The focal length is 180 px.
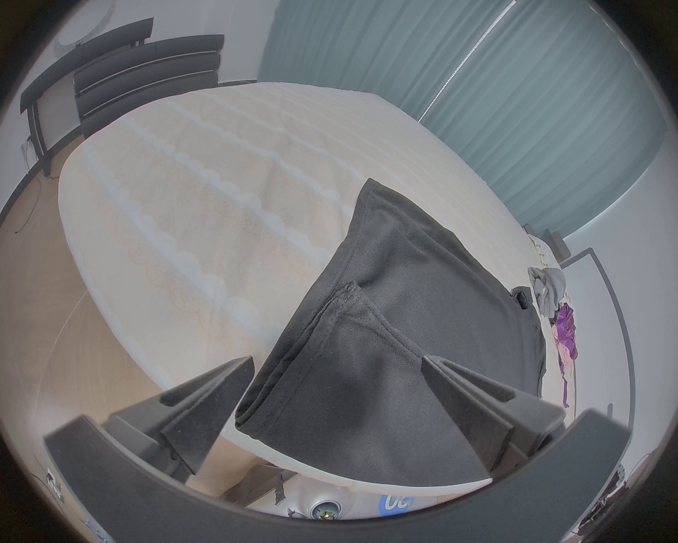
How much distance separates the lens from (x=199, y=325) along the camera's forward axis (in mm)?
101

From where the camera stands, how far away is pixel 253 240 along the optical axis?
14.2 cm

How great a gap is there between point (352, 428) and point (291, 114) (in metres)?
0.454

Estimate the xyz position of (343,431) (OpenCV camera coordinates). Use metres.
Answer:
(0.004, 0.108, 0.100)

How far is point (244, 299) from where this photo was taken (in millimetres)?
121

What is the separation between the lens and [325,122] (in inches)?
12.02

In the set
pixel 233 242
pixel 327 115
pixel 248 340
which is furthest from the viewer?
pixel 327 115

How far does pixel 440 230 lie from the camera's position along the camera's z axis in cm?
23.9

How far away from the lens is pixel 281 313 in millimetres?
129

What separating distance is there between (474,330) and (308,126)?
0.415 meters

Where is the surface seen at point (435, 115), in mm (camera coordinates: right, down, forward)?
(717, -1138, 979)

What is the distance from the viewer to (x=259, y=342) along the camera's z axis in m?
0.114

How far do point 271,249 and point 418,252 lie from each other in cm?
16.8

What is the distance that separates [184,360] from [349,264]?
14.5 cm

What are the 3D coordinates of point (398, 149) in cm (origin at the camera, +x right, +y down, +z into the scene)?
(15.1, -29.9, 38.5)

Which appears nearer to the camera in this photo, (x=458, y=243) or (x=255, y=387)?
(x=255, y=387)

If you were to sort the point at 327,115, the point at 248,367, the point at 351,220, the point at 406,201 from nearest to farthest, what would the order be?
the point at 248,367 → the point at 351,220 → the point at 406,201 → the point at 327,115

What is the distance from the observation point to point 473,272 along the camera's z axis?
244mm

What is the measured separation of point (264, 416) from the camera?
89mm

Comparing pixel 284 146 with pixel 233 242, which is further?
pixel 284 146

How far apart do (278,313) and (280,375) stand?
43 mm

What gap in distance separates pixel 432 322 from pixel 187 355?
211 millimetres

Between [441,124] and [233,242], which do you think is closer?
[233,242]
